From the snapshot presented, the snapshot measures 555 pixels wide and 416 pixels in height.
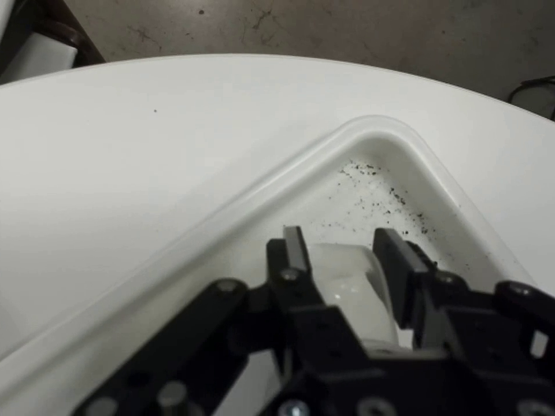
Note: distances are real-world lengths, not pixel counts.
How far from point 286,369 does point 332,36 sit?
3.809 ft

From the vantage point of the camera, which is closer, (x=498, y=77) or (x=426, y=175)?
(x=426, y=175)

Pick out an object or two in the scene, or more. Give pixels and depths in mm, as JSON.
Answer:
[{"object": "pale handle", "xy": [353, 294], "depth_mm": 161}]

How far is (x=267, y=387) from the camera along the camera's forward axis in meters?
0.214

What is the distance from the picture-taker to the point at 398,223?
245 millimetres

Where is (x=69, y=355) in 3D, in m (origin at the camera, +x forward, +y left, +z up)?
(0.205, 0.102, -0.072)

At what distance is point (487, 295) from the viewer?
130 millimetres

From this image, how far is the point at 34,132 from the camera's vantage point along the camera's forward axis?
23.9 centimetres

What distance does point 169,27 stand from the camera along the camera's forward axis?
110.5 cm

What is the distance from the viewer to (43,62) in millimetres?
568

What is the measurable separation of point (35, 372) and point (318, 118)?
20.3 cm

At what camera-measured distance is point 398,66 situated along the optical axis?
114.9cm

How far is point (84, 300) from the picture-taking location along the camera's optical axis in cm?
22.4

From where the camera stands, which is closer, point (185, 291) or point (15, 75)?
point (185, 291)

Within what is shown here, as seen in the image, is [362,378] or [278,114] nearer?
[362,378]

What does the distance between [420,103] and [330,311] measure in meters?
0.206

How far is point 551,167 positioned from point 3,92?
13.12 inches

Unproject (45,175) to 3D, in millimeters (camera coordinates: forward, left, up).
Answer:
(235, 131, 19)
